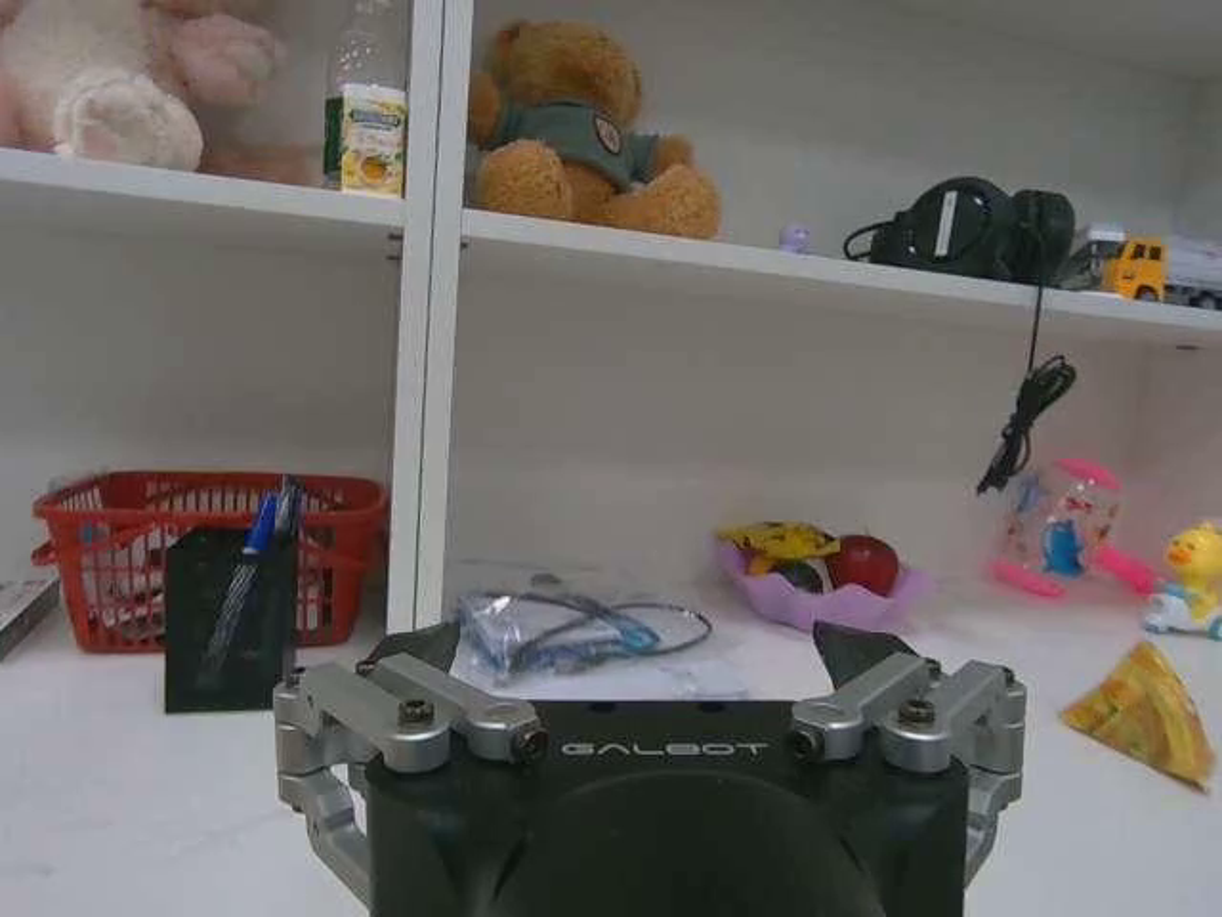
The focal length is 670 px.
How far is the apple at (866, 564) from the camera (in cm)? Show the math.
Actual span: about 7.3 cm
Edge pixels: (830, 557), (899, 571)
Span in pixels = sqrt((899 - 830)^2 + (571 - 557)^2) = 70 px
Distance from the camera = focal length * actual span / span in pixels = 670 * 7.3 / 70 = 69.9 cm
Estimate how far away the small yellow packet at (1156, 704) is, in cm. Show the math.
Actual span: about 6.7 cm
Edge pixels: (1131, 755), (1173, 671)
Span in pixels = sqrt((1173 - 1131)^2 + (755 - 671)^2) = 94 px
Distance from the camera = focal length * actual span / span in pixels = 670 * 6.7 / 94 = 47.8 cm
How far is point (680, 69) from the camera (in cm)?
67.5
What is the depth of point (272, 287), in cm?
58.8
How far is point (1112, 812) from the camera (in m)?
0.40
